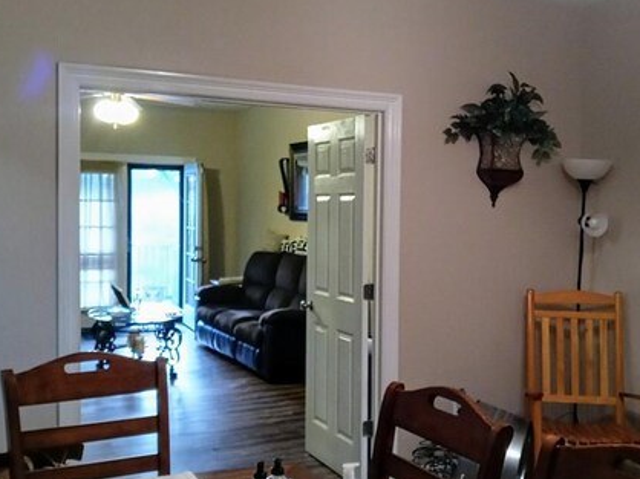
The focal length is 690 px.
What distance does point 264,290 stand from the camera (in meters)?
6.93

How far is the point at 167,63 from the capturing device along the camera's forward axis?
296cm

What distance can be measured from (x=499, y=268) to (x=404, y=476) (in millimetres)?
2176

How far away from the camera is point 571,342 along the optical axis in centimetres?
367

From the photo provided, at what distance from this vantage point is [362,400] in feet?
11.7

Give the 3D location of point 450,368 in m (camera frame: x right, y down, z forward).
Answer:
(0.69, 0.67, 3.63)

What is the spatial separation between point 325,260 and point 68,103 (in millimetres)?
1726

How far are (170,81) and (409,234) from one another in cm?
138

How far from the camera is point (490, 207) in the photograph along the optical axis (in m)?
3.71

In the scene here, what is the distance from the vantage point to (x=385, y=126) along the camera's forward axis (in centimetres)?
344

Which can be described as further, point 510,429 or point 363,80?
point 363,80

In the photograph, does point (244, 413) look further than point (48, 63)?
Yes

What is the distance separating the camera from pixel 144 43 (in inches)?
115

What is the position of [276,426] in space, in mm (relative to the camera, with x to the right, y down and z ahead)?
(-297, 1281, 4796)

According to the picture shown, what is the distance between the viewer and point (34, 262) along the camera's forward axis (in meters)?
2.81

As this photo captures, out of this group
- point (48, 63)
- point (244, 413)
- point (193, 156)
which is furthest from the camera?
point (193, 156)

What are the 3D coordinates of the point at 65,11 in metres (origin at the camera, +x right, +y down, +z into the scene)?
(-1.01, -0.91, 2.80)

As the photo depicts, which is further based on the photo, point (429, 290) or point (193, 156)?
point (193, 156)

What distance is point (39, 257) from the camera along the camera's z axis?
111 inches

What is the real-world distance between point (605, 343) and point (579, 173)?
35.7 inches

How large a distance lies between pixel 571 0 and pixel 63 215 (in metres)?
2.82

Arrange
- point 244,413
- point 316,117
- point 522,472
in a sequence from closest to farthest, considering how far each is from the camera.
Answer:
point 522,472
point 244,413
point 316,117

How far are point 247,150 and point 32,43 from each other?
550 cm
